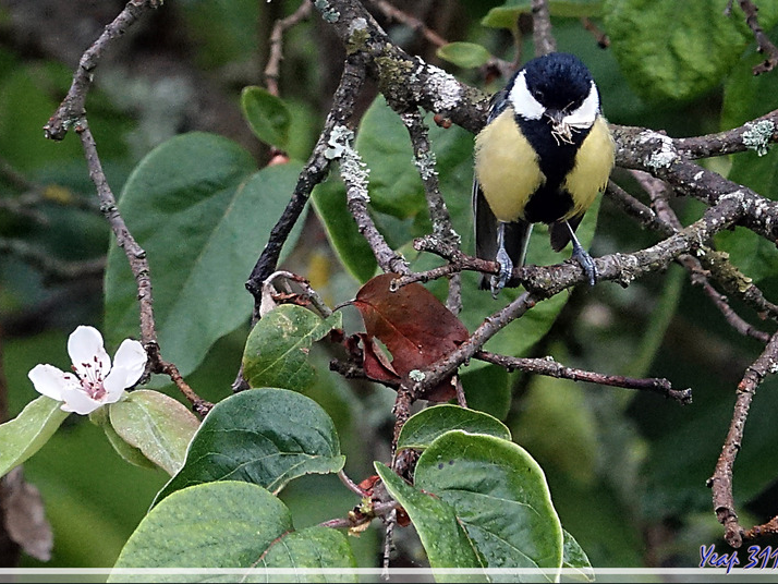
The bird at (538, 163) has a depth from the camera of 670 millimeters.
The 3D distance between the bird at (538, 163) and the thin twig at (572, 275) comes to 110 millimeters.
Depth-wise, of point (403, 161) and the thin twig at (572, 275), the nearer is the thin twig at (572, 275).
